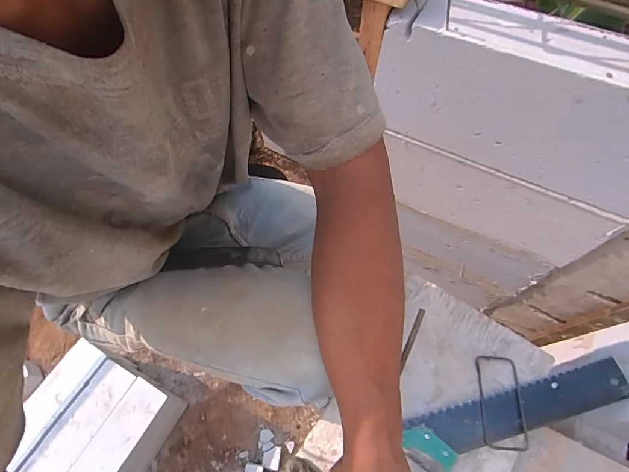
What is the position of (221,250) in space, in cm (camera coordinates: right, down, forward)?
(-10.6, 1.6, 39.1)

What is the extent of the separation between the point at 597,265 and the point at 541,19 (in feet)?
1.57

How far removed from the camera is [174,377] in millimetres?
2127

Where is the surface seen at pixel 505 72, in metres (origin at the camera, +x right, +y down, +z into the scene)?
(0.258, -0.221, 0.465)

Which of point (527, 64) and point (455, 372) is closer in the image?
point (527, 64)

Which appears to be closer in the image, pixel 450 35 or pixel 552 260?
pixel 450 35

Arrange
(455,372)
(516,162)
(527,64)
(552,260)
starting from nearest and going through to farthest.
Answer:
(527,64), (516,162), (455,372), (552,260)

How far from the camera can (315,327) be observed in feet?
0.94

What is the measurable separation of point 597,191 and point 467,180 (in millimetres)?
194

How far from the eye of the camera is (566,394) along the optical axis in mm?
612

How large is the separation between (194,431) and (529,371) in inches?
77.48

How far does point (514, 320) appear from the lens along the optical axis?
3.283 feet

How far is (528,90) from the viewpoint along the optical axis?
473 mm

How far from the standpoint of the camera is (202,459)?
1.97 metres

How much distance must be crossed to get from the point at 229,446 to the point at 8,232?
224.1 centimetres

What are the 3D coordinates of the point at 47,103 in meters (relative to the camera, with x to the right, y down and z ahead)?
(-0.132, -0.066, 0.170)

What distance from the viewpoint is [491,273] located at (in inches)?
34.03

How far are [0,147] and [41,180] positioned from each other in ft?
0.11

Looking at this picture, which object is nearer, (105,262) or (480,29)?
(105,262)

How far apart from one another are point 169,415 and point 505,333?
5.854 ft

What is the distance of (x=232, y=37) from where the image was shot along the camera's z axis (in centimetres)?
23.1

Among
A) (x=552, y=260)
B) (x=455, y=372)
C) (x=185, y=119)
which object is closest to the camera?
(x=185, y=119)

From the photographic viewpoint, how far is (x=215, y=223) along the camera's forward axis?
0.45 m
